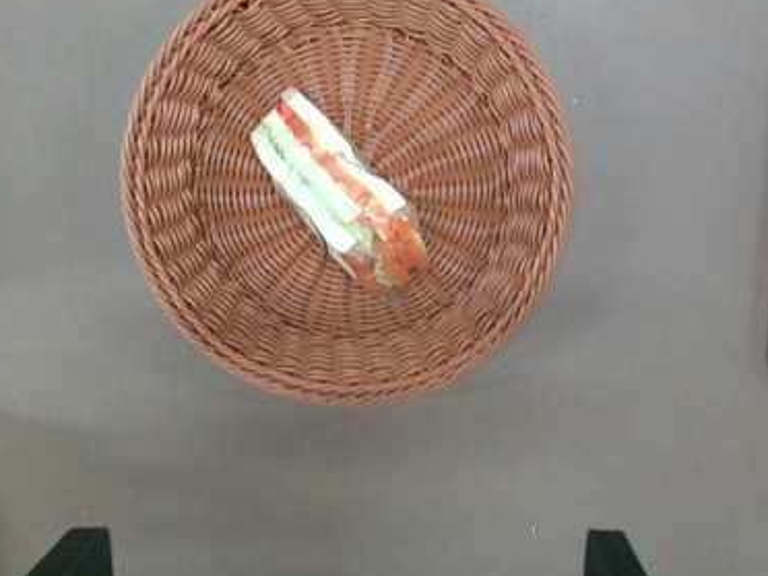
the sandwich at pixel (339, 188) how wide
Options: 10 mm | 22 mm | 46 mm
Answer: 46 mm
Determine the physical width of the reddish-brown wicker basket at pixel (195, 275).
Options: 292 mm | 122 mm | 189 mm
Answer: 292 mm
